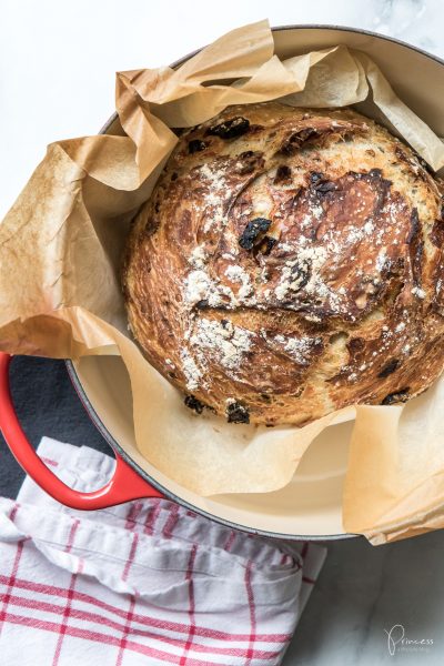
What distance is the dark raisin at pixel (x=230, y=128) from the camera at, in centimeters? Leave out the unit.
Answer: 64.4
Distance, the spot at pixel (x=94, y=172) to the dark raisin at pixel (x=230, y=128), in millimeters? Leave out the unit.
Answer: 74
